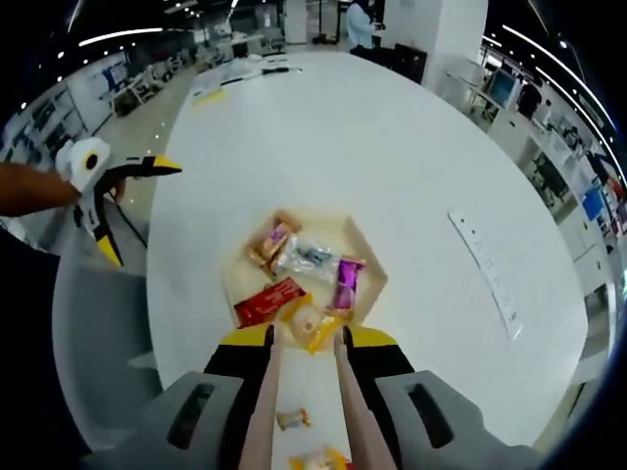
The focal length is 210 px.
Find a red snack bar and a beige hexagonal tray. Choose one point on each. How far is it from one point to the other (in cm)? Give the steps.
Red snack bar: at (258, 308), depth ~ 22.7 cm
Beige hexagonal tray: at (334, 230), depth ~ 32.2 cm
Offset across the image ~ 13.6 cm
Depth offset = 32.2 - 22.7 = 9.5 cm
Straight-line distance = sqrt(offset across the image**2 + depth offset**2) = sqrt(13.6**2 + 9.5**2) = 16.6 cm
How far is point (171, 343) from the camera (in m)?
0.23
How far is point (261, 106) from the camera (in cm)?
57.5
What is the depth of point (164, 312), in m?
0.26
